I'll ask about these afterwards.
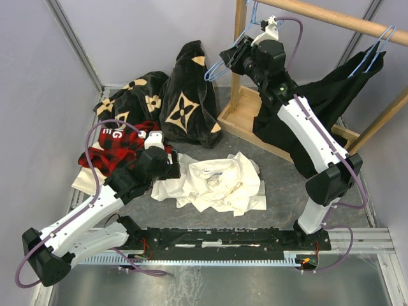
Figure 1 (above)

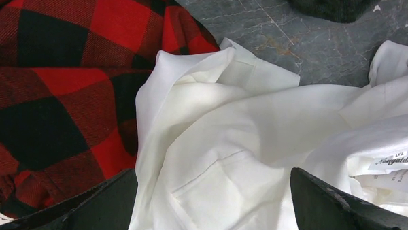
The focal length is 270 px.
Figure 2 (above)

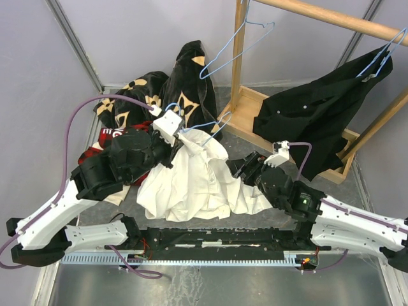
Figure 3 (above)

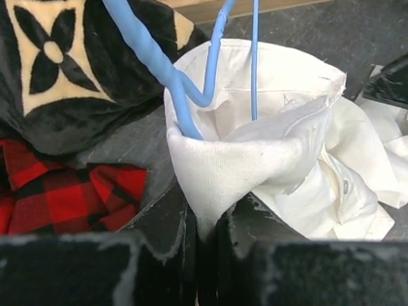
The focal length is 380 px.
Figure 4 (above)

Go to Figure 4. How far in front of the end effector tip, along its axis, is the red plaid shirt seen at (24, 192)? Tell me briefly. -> 12.3 centimetres ahead.
